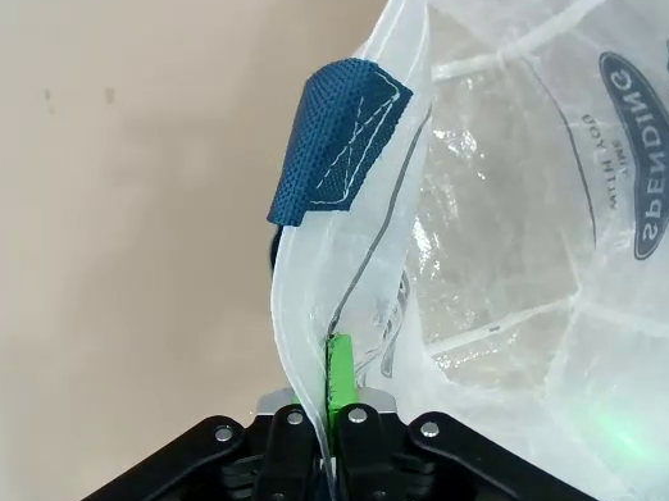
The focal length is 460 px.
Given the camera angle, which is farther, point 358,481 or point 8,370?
point 8,370

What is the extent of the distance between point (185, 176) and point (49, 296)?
16.6cm

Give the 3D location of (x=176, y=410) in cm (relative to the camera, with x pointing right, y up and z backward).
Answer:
(-14.7, -14.8, -39.7)

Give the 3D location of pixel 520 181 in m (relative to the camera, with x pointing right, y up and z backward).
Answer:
(0.151, 0.057, -0.355)

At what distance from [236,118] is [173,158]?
5.9 cm

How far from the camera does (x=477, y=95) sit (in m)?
0.348

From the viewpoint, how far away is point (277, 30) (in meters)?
0.340

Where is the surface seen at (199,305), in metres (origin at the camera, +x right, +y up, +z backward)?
(-0.114, -0.046, -0.379)

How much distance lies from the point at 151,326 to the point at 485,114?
32.9 centimetres

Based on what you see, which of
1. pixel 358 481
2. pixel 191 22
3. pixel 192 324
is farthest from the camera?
pixel 192 324

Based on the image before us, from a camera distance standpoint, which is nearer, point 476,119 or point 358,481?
point 358,481

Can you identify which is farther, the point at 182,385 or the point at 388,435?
the point at 182,385

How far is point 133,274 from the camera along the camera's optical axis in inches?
14.35

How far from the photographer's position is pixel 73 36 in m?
0.314

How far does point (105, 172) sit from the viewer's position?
34.3 centimetres

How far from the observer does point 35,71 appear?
314 mm

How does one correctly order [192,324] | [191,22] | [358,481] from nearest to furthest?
1. [358,481]
2. [191,22]
3. [192,324]

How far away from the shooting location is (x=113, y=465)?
401 millimetres

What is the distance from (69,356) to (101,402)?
0.175 feet

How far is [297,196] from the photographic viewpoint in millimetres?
111

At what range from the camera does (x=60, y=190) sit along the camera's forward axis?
340mm

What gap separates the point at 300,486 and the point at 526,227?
1.076ft

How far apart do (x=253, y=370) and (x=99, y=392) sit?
0.150 m
